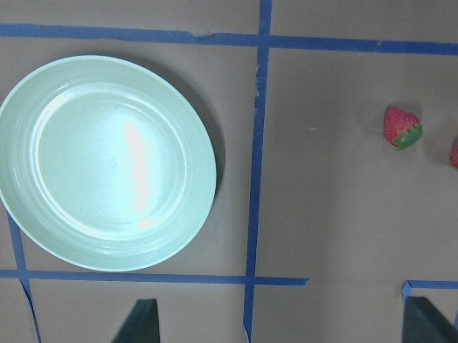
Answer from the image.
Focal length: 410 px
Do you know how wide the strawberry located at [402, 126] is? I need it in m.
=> about 0.031 meters
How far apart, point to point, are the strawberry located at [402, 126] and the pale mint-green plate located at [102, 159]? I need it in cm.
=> about 27.1 centimeters
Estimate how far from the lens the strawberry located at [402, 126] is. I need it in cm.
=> about 35.2 centimeters
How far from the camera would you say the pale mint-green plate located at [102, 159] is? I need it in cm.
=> about 37.9 centimeters
